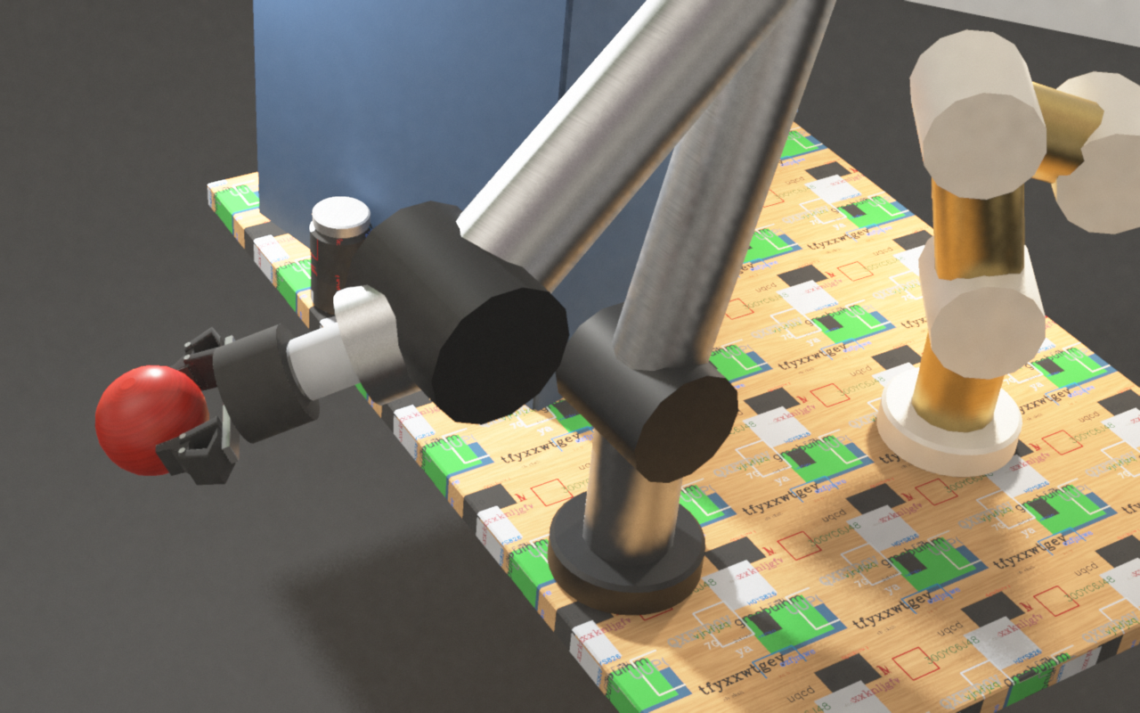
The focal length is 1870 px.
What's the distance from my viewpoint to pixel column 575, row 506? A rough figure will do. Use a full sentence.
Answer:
Along the camera's viewing axis, pixel column 575, row 506 is 166 centimetres out.
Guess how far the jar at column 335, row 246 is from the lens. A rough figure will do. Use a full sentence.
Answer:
From where the picture was taken, the jar at column 335, row 246 is about 186 centimetres away.
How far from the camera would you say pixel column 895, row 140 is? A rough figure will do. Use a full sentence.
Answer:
From the lens, pixel column 895, row 140 is about 364 centimetres away.
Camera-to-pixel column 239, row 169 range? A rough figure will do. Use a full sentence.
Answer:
In camera coordinates, pixel column 239, row 169 has a depth of 338 centimetres.
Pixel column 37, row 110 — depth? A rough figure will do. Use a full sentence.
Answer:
The distance from the camera to pixel column 37, row 110 comes out to 349 centimetres.
